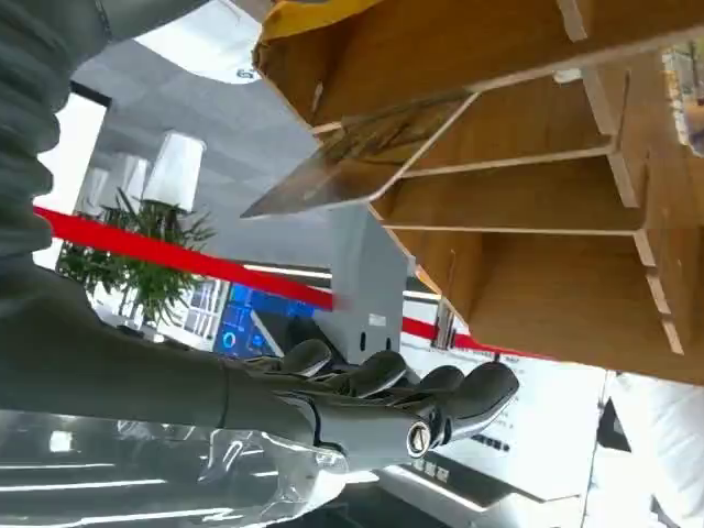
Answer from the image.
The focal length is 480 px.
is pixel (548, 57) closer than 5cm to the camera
no
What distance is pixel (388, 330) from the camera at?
140.9cm
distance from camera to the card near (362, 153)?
13.2cm
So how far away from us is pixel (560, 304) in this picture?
21.8cm
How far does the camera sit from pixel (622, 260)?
20.5cm
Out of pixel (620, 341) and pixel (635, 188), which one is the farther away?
pixel (620, 341)
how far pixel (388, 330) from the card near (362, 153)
130.2cm
